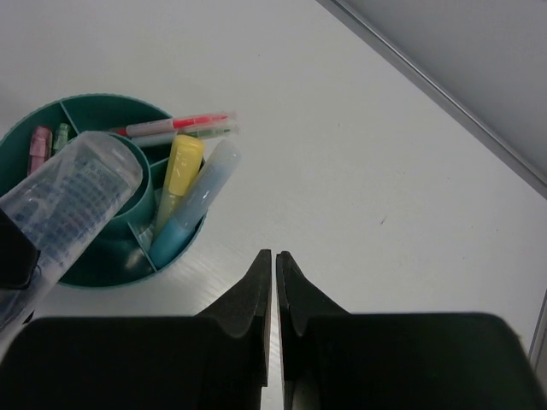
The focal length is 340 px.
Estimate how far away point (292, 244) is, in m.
0.377
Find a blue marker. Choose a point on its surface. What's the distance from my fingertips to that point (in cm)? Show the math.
Where the fingertips would meet: pixel (273, 258), depth ≈ 14.9 cm
Blue marker: pixel (225, 158), depth ≈ 24.2 cm
Ahead = object depth − fingertip depth = 24.2 − 14.9 = 9.3 cm
Right of the fingertips ≈ -3.6 cm
Down from the fingertips ≈ -5.8 cm
Distance = √(ahead² + right² + down²) = √(9.3² + (-3.6)² + (-5.8)²) = 11.5 cm
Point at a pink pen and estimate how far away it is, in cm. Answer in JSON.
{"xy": [40, 140], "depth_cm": 24.7}
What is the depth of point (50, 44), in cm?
34.4
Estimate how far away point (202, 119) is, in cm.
25.8
